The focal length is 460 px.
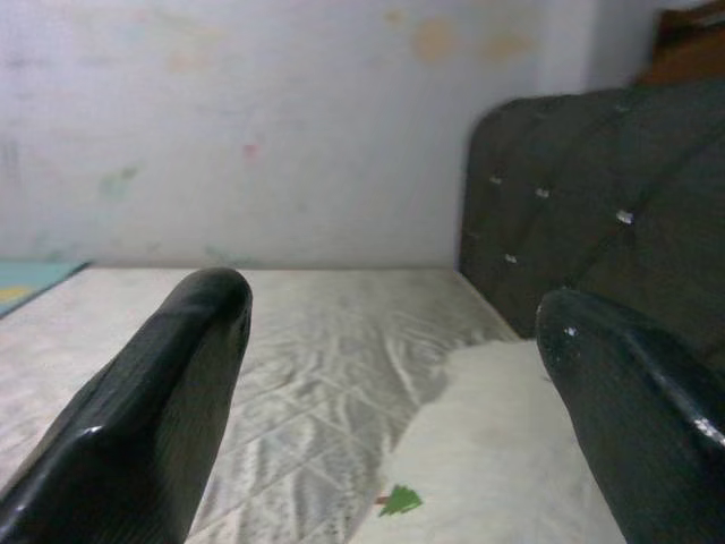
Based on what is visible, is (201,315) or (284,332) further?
(284,332)

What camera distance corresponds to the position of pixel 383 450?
709mm

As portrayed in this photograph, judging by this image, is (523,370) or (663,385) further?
(523,370)

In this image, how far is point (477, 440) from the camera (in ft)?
1.64

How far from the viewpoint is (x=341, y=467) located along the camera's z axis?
67.1 centimetres

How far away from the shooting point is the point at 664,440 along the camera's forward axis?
64 millimetres

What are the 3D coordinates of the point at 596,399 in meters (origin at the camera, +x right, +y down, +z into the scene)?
(0.040, 0.023, 0.081)

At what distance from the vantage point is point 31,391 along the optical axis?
0.82m

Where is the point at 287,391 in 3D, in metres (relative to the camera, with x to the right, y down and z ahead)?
(-0.148, 0.225, 0.849)

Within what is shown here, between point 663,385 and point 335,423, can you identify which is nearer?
point 663,385

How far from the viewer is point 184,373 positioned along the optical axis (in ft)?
0.22

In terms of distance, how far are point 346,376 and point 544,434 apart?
1.549 ft

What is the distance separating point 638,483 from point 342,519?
59.2 cm

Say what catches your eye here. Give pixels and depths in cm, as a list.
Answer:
- pillow [499,455]: 47.7 cm

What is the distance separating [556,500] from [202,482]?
0.43m

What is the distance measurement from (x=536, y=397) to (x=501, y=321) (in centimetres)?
61.4

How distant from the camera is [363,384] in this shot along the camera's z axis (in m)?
0.88

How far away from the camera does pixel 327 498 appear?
617mm
